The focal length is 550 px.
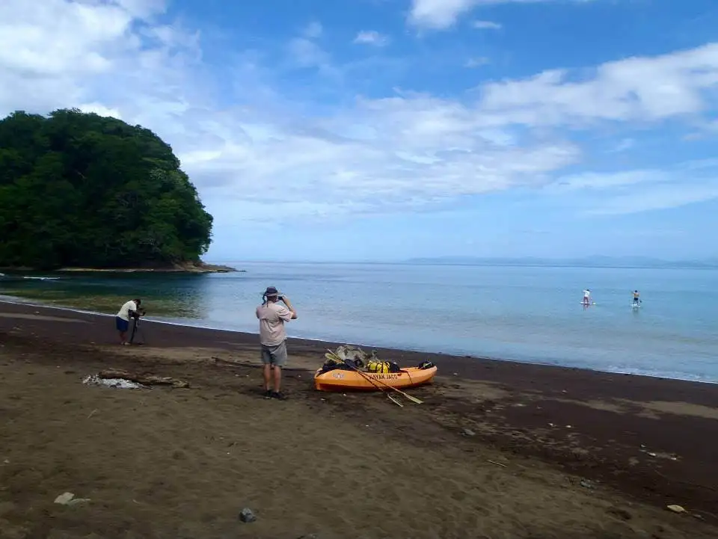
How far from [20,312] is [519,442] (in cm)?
2295

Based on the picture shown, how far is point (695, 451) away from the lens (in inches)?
323

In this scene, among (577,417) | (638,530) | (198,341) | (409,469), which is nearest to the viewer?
(638,530)

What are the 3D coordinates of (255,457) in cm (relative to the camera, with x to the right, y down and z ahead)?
(-112, 203, 598)

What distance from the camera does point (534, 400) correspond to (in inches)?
435

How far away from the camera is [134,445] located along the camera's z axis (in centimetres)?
584

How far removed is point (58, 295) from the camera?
3691 centimetres

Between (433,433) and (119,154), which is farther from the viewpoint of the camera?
(119,154)

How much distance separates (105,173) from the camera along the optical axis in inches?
3103

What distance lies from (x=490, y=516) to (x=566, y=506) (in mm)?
1025

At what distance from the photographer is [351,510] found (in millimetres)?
4895

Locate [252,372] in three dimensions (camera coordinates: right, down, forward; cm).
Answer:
(-228, 221, 1184)

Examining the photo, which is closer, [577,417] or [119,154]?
[577,417]

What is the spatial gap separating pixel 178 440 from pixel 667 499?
18.2ft

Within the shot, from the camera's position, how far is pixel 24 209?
74.5 meters

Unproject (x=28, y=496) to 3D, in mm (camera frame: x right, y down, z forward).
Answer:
(-2599, 1784, 4359)

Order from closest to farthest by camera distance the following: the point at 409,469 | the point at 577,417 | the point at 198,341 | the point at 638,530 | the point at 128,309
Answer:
the point at 638,530
the point at 409,469
the point at 577,417
the point at 128,309
the point at 198,341

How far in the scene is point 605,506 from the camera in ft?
18.9

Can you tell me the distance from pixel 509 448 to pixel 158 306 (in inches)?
1142

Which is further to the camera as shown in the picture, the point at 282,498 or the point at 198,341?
the point at 198,341

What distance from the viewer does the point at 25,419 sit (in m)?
6.38

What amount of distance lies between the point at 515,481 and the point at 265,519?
3091 mm

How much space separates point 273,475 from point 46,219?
79.2 meters
